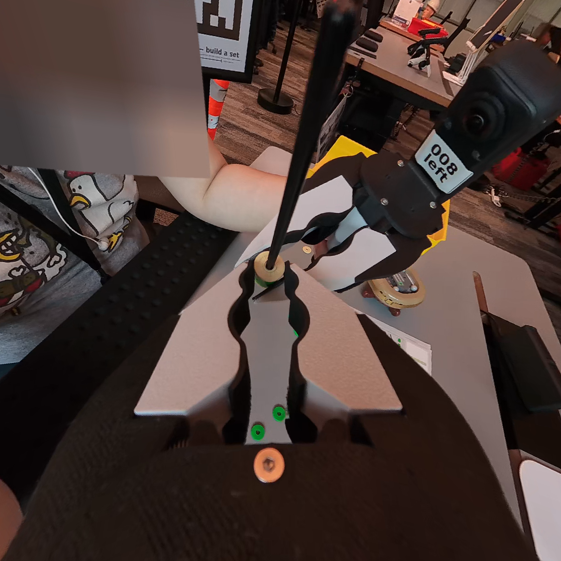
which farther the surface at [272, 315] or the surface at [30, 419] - the surface at [272, 315]
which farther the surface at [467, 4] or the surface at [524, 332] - the surface at [467, 4]
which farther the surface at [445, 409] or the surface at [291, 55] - the surface at [291, 55]
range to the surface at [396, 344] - 8.3 centimetres
